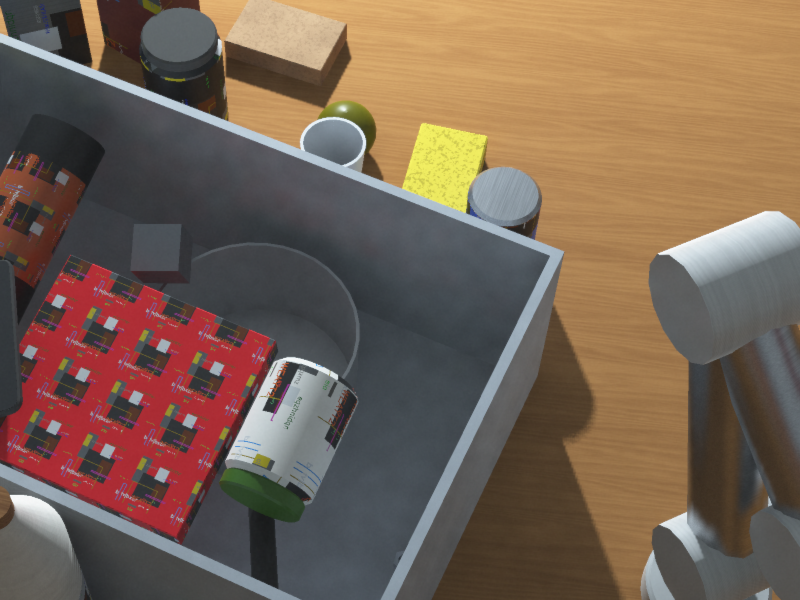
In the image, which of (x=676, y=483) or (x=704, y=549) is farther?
(x=676, y=483)

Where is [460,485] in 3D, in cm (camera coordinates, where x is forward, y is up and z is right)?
(128.3, -15.6, 5.1)

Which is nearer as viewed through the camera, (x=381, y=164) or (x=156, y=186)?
(x=156, y=186)

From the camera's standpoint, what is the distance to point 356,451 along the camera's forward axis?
1.478m

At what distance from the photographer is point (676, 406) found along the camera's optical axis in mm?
1520

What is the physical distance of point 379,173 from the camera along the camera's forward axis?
1.665 meters

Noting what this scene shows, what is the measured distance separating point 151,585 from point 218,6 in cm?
78.3

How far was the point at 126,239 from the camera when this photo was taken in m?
1.603

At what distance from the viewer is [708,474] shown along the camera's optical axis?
4.024 feet

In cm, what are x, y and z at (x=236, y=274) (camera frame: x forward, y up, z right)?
(150.1, 2.5, -16.1)

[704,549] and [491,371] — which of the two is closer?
[704,549]

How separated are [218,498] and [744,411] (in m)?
0.533

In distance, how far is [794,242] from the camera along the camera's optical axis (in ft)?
3.633

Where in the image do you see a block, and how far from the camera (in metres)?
(161,253), 1.400 metres

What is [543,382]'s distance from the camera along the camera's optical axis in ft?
5.019

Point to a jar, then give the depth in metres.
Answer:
(185, 60), 1.559 metres

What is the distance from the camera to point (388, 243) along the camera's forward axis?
1443mm

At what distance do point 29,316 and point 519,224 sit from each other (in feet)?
1.656

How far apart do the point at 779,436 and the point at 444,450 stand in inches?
16.36
